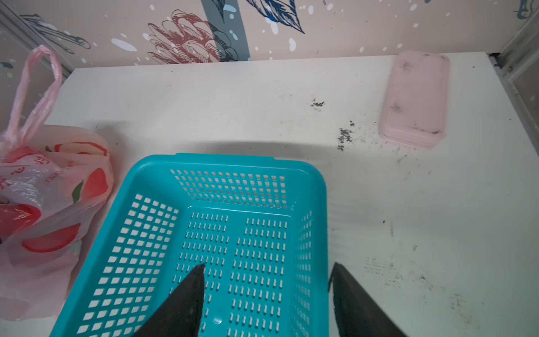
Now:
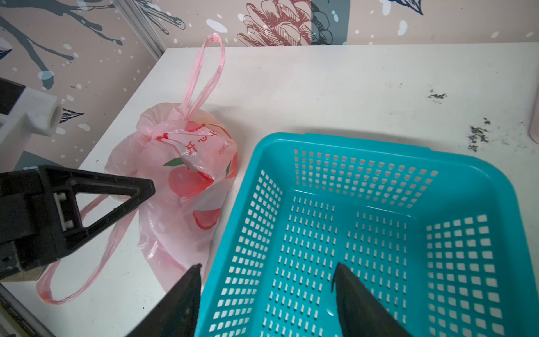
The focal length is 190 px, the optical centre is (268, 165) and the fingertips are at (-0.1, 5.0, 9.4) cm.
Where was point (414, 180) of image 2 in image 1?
[272, 185]
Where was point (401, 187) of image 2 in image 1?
[269, 192]
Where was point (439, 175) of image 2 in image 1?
[285, 179]
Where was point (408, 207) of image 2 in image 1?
[284, 208]
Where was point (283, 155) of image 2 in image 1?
[163, 175]
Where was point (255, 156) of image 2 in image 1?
[126, 181]
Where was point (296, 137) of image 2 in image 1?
[168, 158]
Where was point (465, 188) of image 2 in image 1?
[304, 188]
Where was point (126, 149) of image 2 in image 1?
out of view
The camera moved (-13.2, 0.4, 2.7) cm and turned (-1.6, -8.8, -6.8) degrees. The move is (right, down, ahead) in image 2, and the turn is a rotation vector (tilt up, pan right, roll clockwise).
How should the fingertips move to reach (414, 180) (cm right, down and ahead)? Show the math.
Same point in image 1: (272, 185)
Lens distortion: small
Without the rotation = (272, 185) rotated by (1.6, 8.8, 6.8) degrees = (299, 182)
Shift in x = 299 - 414 = -115 px
Pixels from centre = 299 - 268 = 31 px
Depth = (focal length · move right - pixels from centre · move ahead) / shift = (190 · (-13.2) - 31 · 2.7) / (-115) = (-2508 - 83.7) / (-115) = -2591.7 / (-115) = 22.5 cm
Right of the camera ≈ 17.3 cm
Down from the camera ≈ 1.6 cm
Offset = (right, down, depth) - fingertips = (17.3, 1.6, 22.5) - (-0.1, 5.0, 9.4) = (17.4, -3.4, 13.1) cm
Between the fingers? no
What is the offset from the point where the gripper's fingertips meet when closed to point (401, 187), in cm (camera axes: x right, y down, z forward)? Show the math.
Same point in image 1: (269, 192)
Lens distortion: small
Without the rotation = (269, 192) rotated by (1.6, 8.8, 6.8) degrees = (295, 189)
Shift in x = 295 - 401 = -106 px
Pixels from centre = 295 - 268 = 27 px
Depth = (focal length · move right - pixels from centre · move ahead) / shift = (190 · (-13.2) - 27 · 2.7) / (-106) = (-2508 - 72.9) / (-106) = -2580.9 / (-106) = 24.3 cm
Right of the camera = (x - centre x) · depth / focal length = (401 - 268) · 24.3 / 190 = 17.0 cm
Down from the camera = (y - centre y) · depth / focal length = (187 - 165) · 24.3 / 190 = 2.8 cm
Offset = (right, down, depth) - fingertips = (17.0, 2.8, 24.3) - (-0.1, 5.0, 9.4) = (17.1, -2.2, 14.9) cm
Between the fingers? no
